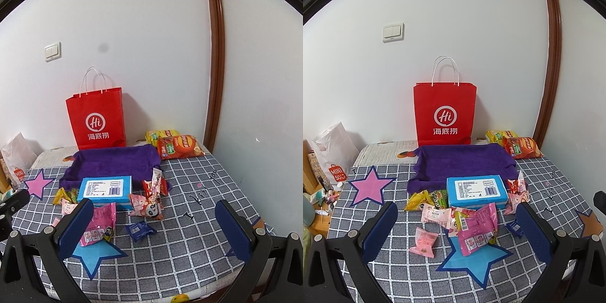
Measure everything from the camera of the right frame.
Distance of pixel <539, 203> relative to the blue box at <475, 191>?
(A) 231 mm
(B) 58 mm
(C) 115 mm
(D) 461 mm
(A) 231 mm
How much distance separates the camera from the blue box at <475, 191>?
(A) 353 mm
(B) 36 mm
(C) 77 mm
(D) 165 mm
(A) 353 mm
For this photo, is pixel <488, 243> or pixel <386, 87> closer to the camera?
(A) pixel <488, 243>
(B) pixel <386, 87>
(A) pixel <488, 243>
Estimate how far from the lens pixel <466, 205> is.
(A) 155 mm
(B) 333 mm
(B) 333 mm
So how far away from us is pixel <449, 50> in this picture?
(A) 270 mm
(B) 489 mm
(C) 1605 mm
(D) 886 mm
(B) 489 mm
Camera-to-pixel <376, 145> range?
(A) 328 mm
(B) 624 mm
(B) 624 mm
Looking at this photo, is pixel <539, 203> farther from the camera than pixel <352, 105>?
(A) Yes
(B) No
(B) No
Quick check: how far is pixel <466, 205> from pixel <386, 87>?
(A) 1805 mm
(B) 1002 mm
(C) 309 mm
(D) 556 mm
(D) 556 mm
